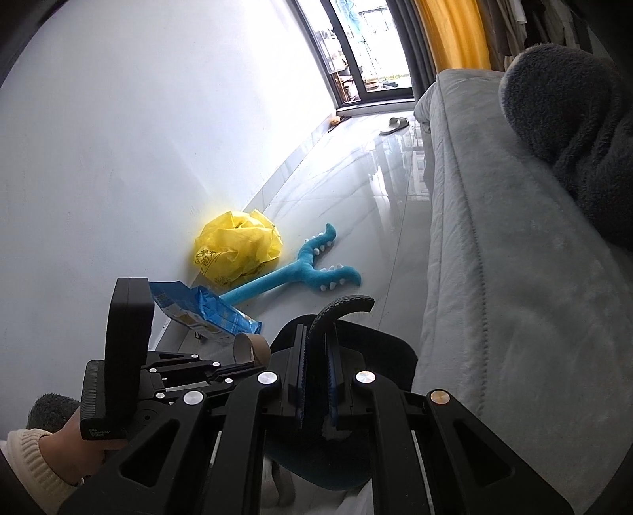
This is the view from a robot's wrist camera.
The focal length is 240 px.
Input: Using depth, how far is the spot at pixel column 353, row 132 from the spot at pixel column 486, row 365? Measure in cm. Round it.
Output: My estimate is 171 centimetres.
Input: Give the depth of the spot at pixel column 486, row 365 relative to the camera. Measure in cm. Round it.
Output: The camera is 11 centimetres from the spot at pixel column 486, row 365.
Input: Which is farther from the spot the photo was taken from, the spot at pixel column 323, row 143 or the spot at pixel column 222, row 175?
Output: the spot at pixel column 323, row 143
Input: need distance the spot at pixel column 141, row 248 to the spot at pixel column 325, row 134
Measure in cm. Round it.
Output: Approximately 151 centimetres.
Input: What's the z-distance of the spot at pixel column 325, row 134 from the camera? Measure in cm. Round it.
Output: 165 centimetres from the camera.
